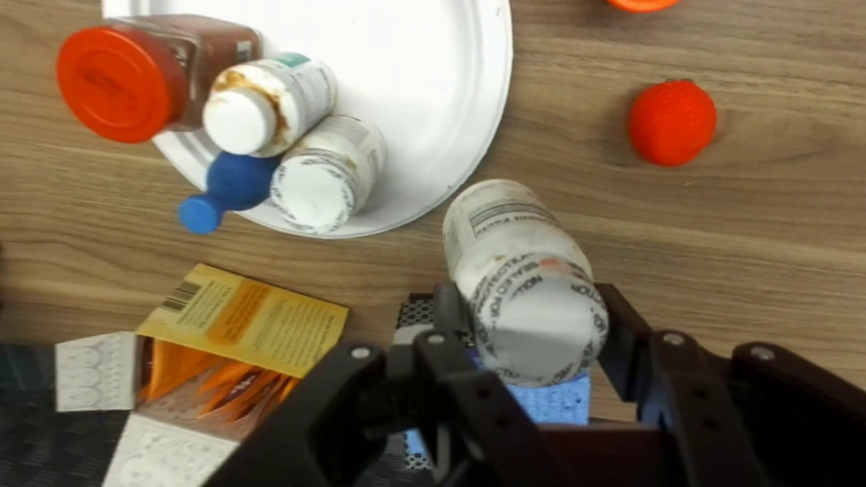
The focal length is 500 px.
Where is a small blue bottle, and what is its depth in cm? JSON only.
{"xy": [237, 180], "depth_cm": 23.2}
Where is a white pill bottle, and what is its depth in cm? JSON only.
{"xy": [511, 226], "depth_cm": 16.3}
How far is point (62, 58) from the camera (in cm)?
18.8
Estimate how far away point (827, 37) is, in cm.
26.8
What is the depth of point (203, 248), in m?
0.347
